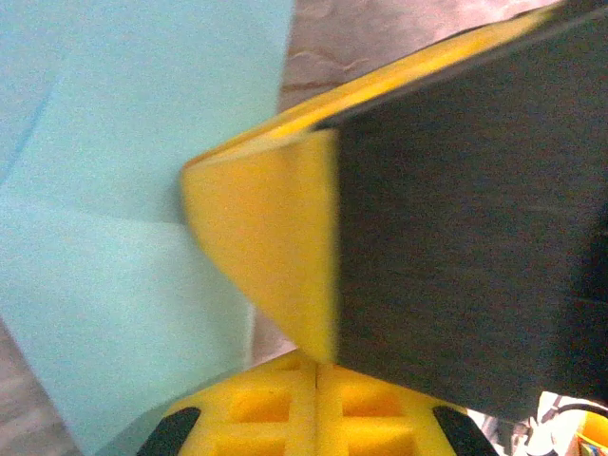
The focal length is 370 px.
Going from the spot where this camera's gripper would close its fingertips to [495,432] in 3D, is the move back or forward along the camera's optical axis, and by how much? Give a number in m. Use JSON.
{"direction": "forward", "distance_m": 0.183}

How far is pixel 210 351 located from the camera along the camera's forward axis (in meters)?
0.088

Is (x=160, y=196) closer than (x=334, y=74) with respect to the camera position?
Yes

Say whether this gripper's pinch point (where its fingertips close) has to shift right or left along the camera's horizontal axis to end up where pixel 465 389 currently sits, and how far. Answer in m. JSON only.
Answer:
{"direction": "right", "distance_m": 0.021}

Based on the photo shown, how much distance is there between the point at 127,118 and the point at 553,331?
0.241 ft

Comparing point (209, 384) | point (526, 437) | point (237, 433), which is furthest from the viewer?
point (526, 437)

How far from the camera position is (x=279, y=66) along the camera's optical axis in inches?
3.36

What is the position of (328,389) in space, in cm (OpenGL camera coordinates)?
(0.4, -3.0, -6.9)

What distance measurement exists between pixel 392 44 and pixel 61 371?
0.380ft

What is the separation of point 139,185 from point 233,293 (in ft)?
0.109

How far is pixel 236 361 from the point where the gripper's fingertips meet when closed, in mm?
20

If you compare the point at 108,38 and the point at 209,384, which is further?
the point at 209,384

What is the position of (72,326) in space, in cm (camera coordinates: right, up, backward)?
(-4.2, -1.8, -6.6)

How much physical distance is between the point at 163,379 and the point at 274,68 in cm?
7.3

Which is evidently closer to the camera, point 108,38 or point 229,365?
point 108,38

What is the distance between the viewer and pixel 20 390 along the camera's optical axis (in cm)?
6.3

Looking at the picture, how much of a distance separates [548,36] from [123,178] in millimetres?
66

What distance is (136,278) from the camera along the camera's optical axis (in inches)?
2.86

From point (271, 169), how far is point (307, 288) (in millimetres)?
17

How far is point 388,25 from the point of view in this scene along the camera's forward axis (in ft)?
0.352

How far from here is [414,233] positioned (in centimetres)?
4.5

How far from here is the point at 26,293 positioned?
6.1 cm

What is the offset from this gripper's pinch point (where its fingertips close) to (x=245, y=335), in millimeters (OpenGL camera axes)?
(-17, 8, -1)

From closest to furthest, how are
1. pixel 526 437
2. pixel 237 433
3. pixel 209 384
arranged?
pixel 237 433, pixel 209 384, pixel 526 437

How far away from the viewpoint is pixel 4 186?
5.6cm

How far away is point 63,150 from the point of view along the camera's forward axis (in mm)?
60

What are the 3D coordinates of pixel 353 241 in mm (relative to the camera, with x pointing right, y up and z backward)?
(6, -2, -47)
